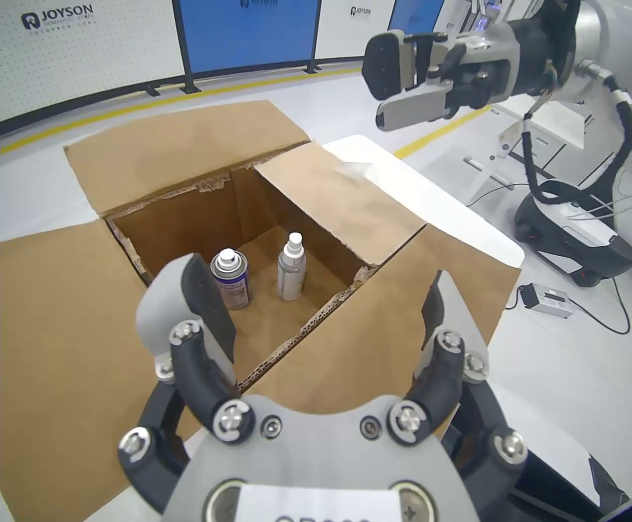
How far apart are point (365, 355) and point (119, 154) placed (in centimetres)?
35.3

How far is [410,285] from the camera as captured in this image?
0.245 m

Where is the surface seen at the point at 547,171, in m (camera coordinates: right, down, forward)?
(2.213, -0.884, 2.165)

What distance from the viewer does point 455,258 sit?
0.892ft

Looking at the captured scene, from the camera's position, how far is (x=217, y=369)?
0.076 metres

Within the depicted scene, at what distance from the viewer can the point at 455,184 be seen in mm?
1850

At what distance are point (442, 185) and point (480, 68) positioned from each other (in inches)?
74.61

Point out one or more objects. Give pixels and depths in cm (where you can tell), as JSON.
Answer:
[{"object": "spray can", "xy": [231, 279], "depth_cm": 28.6}, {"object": "small clear spray bottle", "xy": [291, 269]}]

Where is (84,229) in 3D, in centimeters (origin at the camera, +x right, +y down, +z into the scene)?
(-23.1, -3.1, 21.6)

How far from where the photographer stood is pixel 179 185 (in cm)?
27.7

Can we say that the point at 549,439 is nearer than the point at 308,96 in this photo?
Yes

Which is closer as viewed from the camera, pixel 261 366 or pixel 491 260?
pixel 261 366

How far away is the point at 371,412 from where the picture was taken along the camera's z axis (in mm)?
60

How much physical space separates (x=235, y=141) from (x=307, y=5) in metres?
2.975

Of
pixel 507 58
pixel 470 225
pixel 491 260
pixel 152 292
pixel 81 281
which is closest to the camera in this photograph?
pixel 152 292

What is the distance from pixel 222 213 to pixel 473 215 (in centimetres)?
61.0

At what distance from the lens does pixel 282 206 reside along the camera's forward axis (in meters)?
0.436

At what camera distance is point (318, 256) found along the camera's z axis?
43.4 centimetres
